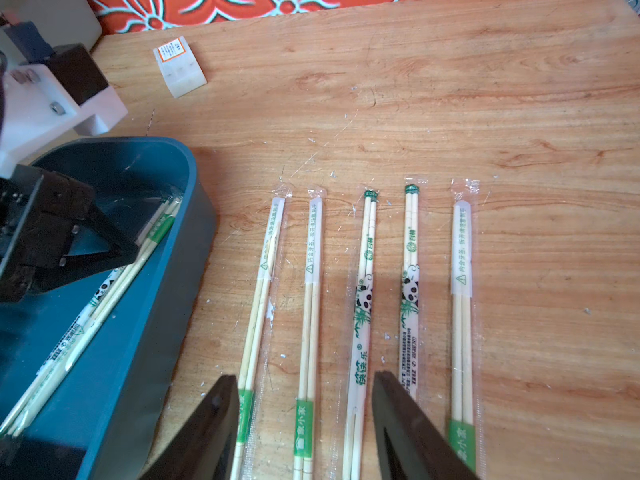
(1) Camera distance of the spot at (321, 154)? Reply in plain English.
Solution: It's 0.272 m away.
(2) distance the spot at (169, 363) and the spot at (354, 399)
Reply in plain English.
Solution: Best guess: 0.126 m.
(3) Which would the camera see as farther away: the spot at (132, 221) or the spot at (169, 363)? Reply in plain English.
Solution: The spot at (132, 221) is the farther one.
(4) How far is the spot at (370, 43) to the spot at (321, 154)? Reply in plain English.
Solution: ~0.184 m
